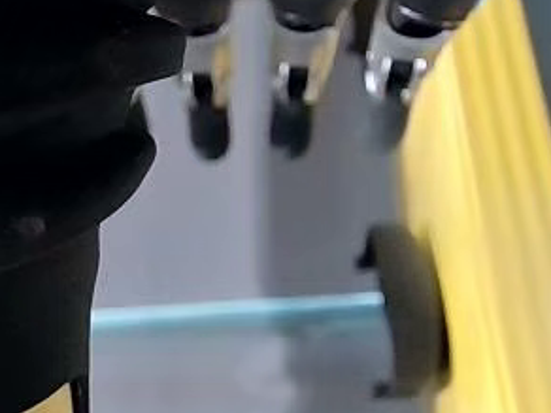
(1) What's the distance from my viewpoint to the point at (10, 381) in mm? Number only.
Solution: 67
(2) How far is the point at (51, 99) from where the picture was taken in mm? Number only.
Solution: 53
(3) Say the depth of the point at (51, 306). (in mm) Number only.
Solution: 67
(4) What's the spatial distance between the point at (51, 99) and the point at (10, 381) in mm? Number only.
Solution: 36
